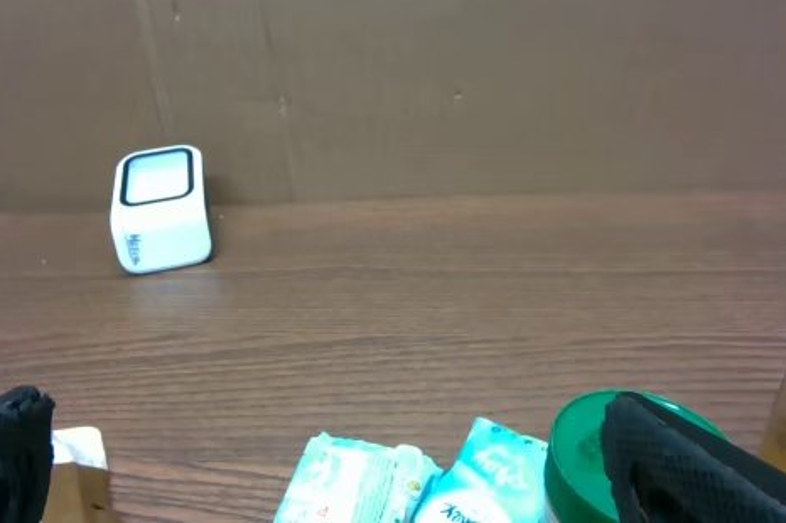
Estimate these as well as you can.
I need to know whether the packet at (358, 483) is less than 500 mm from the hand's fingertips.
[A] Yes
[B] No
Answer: A
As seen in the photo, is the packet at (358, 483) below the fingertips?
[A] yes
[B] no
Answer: A
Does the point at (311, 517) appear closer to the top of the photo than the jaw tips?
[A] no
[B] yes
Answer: A
